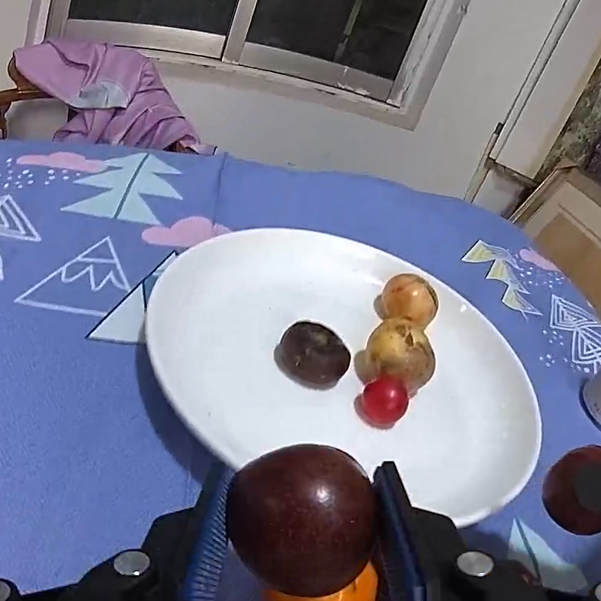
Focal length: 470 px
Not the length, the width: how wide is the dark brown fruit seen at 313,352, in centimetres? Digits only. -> 4.4
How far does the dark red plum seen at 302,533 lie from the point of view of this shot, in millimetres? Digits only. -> 97
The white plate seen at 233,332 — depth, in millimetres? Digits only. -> 293
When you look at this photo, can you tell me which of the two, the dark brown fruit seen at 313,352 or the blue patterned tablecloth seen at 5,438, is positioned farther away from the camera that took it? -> dark brown fruit
